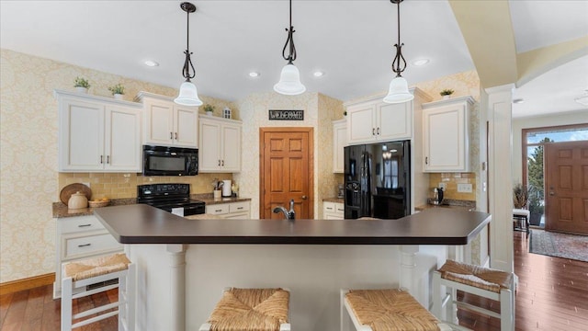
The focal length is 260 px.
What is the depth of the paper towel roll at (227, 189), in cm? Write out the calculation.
Edge pixels: (226, 179), (226, 197)
Real size ≈ 30.2 cm
Size in pixels = 197 − 179 = 18 px
Depth = focal length × real size / size in pixels = 260 × 30.2 / 18 = 436.2 cm
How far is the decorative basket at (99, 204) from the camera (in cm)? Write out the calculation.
Edge pixels: (88, 204), (109, 203)
Real size ≈ 25.5 cm
Size in pixels = √((109 − 88)² + (204 − 203)²) = 21 px
Depth = focal length × real size / size in pixels = 260 × 25.5 / 21 = 315.7 cm
